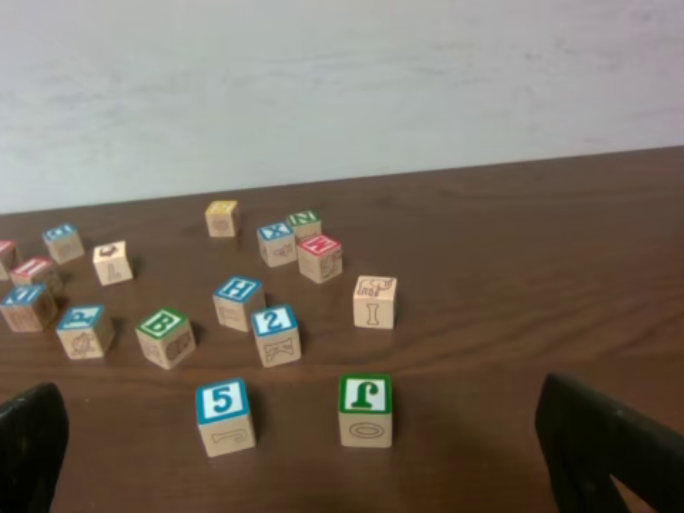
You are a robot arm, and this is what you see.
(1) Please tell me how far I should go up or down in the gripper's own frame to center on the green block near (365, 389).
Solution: 11.5 cm down.
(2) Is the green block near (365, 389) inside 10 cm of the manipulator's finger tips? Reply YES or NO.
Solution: NO.
